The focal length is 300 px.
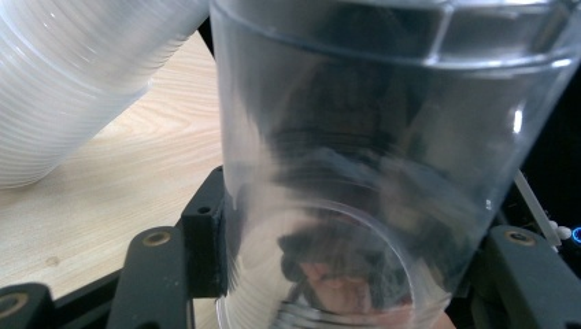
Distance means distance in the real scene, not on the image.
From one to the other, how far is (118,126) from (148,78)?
5.11 inches

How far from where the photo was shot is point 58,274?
0.545ft

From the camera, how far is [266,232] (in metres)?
0.071

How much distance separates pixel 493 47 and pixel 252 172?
2.04 inches

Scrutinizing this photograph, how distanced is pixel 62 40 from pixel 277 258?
12.4 centimetres

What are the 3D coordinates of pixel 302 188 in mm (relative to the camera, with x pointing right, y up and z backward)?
(2, -5, -64)

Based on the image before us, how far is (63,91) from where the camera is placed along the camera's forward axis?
130 mm

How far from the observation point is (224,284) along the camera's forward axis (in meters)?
0.085

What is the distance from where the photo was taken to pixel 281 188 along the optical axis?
66 millimetres

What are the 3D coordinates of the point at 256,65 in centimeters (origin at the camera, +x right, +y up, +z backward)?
(-0.7, 1.9, -5.8)

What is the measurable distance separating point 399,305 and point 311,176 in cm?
4.0

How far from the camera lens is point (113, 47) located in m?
0.125

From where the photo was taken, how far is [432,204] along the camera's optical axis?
0.062 m

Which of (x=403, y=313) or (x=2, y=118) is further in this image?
(x=2, y=118)

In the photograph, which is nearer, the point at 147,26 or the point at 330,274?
the point at 330,274

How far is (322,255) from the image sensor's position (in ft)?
0.223

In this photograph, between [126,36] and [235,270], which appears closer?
[235,270]

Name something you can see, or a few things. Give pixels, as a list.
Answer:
- clear plastic cup (356,158)
